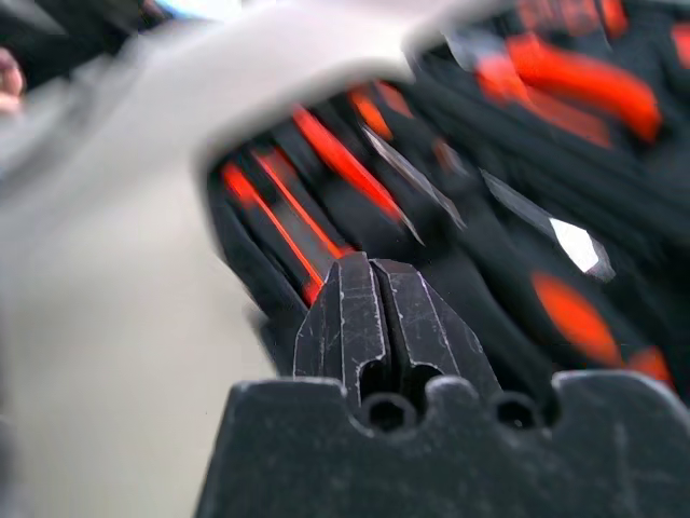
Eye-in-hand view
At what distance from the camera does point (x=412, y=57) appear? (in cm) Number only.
27.0
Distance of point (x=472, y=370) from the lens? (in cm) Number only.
6.8
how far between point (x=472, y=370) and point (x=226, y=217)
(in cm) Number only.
17.6
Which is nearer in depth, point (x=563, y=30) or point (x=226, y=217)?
point (x=226, y=217)
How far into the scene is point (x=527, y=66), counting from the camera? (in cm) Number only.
25.1
